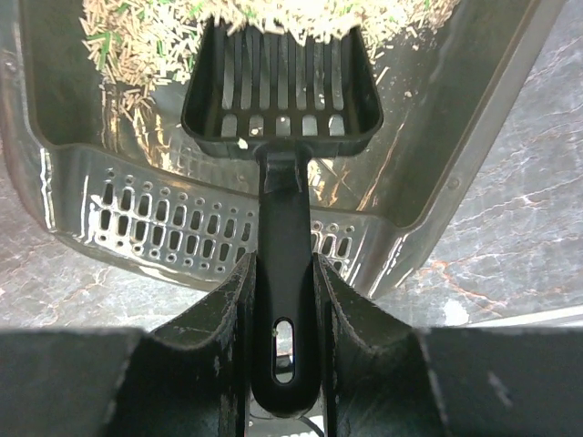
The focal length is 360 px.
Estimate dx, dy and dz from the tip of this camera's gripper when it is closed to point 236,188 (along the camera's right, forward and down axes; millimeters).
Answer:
(-39, 123, -42)

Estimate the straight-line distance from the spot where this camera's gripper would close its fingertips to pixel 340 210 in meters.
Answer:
0.077

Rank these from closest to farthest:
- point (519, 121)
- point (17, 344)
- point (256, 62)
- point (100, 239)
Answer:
point (17, 344) → point (256, 62) → point (100, 239) → point (519, 121)

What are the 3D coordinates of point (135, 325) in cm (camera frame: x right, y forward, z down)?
(-14.2, 32.6, 9.8)

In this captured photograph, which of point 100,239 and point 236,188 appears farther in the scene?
point 236,188

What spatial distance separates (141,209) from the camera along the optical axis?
0.669ft

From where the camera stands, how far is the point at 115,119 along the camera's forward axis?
9.75 inches

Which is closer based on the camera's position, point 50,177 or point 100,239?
point 50,177

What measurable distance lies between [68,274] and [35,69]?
0.192 meters

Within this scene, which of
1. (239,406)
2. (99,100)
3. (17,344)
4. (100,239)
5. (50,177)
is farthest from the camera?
(99,100)

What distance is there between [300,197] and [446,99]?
146mm

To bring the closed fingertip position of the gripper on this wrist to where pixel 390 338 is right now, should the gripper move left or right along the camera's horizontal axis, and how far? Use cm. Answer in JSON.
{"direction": "right", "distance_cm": 2.2}

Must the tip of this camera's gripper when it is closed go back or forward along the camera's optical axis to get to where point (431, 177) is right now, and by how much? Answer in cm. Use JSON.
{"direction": "forward", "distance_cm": 5.5}

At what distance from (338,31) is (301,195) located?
0.276 feet

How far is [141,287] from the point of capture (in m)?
0.309

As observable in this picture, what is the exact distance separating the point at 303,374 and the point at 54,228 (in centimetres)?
16.3

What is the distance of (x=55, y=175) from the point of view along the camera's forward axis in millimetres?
184

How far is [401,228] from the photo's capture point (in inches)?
8.15

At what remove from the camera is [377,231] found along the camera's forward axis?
8.44 inches

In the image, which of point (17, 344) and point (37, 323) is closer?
point (17, 344)

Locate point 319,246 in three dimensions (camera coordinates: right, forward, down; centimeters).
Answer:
(1.8, 21.7, 1.7)

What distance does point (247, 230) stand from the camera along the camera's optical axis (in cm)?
21.2

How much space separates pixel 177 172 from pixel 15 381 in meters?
0.246

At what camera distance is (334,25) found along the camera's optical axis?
0.549 ft

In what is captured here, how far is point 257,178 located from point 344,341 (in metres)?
0.214

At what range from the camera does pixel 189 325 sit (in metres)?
0.080

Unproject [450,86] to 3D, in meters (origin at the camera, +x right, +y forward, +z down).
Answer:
(0.104, 0.228, -0.085)
